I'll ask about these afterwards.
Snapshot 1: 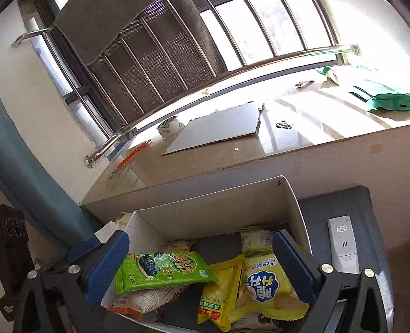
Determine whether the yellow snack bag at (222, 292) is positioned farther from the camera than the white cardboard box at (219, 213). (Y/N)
N
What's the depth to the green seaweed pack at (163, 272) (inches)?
8
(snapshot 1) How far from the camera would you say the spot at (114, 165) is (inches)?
29
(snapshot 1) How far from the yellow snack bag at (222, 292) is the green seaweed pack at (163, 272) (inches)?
4
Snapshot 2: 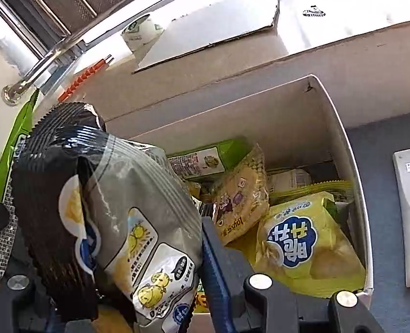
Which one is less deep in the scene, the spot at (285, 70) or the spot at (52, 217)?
spot at (52, 217)
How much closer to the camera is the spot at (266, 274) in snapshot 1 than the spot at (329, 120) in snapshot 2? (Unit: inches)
4
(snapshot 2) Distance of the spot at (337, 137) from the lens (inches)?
9
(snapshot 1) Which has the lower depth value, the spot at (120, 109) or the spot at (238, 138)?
spot at (238, 138)
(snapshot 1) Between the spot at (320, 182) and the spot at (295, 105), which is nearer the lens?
spot at (320, 182)
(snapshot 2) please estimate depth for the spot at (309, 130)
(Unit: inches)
12
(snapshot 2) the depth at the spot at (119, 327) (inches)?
3
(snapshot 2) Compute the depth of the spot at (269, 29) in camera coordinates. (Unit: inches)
15
